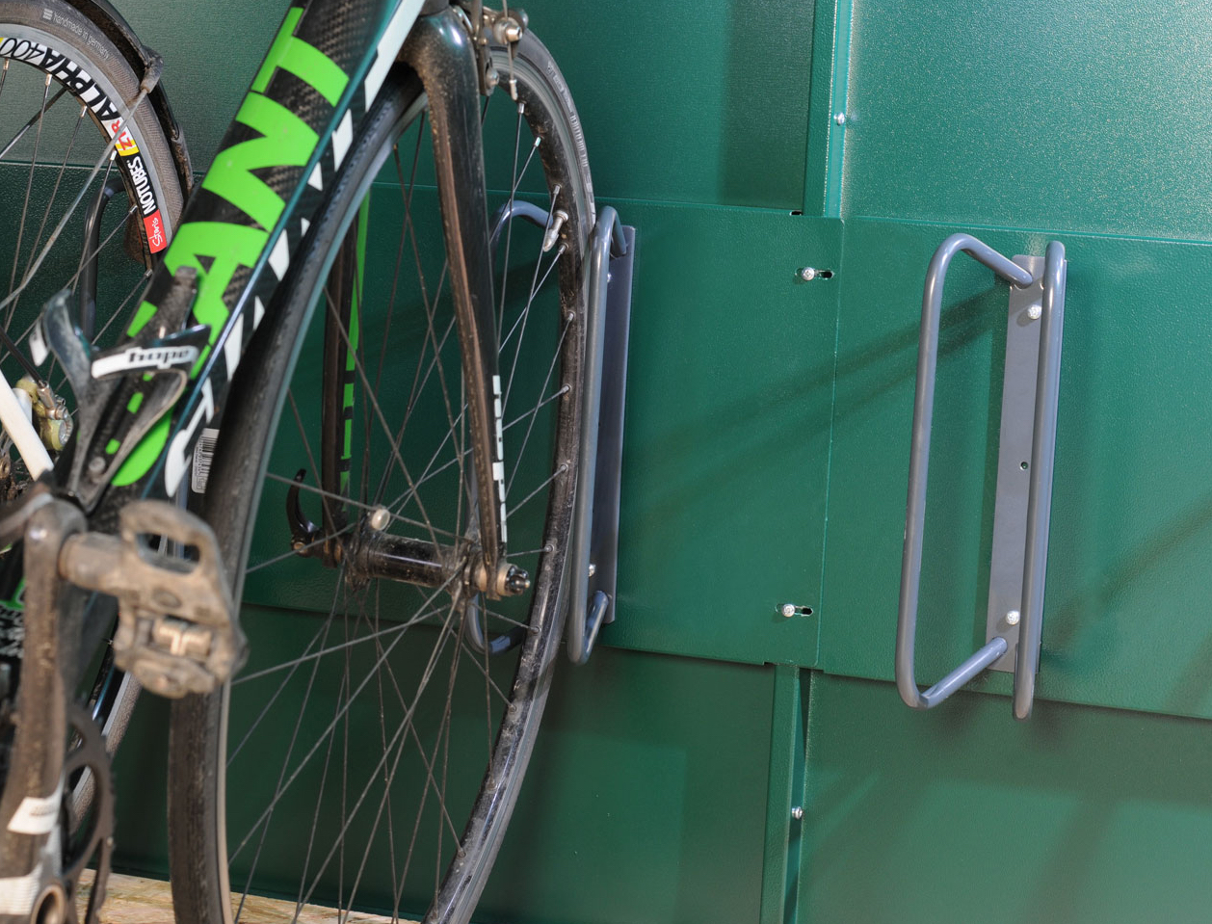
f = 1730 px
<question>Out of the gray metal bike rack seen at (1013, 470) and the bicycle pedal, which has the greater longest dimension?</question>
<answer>The gray metal bike rack.</answer>
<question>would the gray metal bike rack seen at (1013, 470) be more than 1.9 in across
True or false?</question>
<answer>True</answer>
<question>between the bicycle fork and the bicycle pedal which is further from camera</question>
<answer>Probably the bicycle fork.</answer>
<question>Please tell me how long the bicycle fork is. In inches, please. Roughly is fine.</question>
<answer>About 14 in, I think.</answer>
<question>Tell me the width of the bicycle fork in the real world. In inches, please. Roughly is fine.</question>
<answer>It's about 4 in across.</answer>
